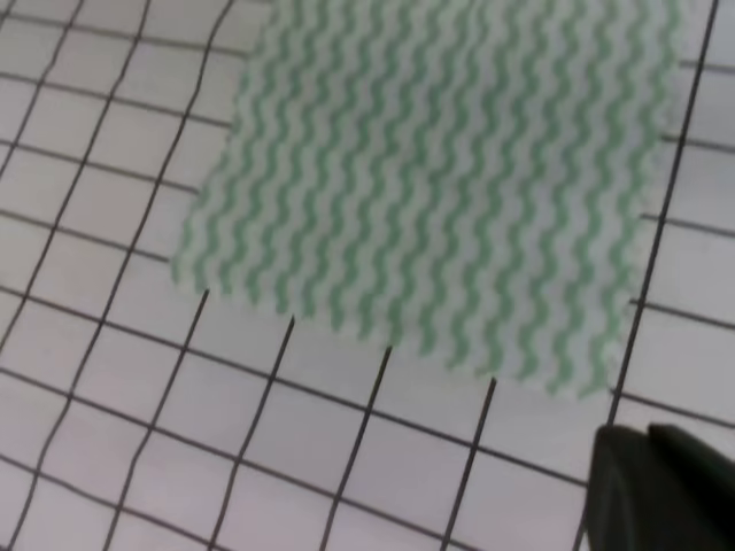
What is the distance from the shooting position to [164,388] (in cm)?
34.3

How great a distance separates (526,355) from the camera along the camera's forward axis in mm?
310

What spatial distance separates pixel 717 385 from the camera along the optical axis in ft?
0.967

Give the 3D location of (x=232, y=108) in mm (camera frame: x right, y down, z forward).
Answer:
(-65, -100, 372)

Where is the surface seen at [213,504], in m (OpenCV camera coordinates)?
(-0.066, 0.097, 0.327)

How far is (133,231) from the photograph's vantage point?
36.6cm

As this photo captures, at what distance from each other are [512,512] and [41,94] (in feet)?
1.105

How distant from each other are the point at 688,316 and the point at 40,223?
1.067ft

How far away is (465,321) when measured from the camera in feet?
1.043

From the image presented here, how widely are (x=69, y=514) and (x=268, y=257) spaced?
15.7 centimetres

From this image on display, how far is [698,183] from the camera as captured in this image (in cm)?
31.2

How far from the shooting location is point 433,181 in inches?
13.23

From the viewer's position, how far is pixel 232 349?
0.338m

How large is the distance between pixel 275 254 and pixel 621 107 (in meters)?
0.179

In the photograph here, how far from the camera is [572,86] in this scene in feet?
1.100

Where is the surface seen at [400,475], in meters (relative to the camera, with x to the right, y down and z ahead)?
(0.020, 0.080, 0.312)

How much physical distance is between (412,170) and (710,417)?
170mm

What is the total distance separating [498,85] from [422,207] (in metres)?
0.071
